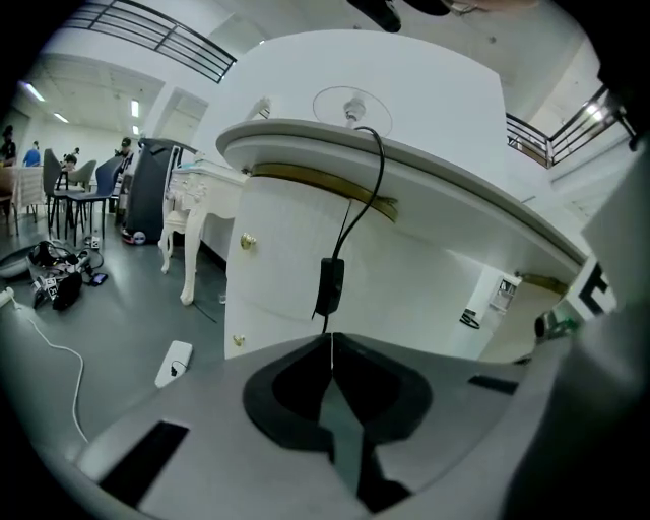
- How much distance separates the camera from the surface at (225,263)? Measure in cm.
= 121.5
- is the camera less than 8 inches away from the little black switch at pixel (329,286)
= Yes
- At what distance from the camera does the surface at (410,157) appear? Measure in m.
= 0.130
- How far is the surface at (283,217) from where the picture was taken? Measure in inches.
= 8.9
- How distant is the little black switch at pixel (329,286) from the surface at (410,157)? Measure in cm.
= 15.7
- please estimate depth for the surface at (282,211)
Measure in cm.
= 22.6
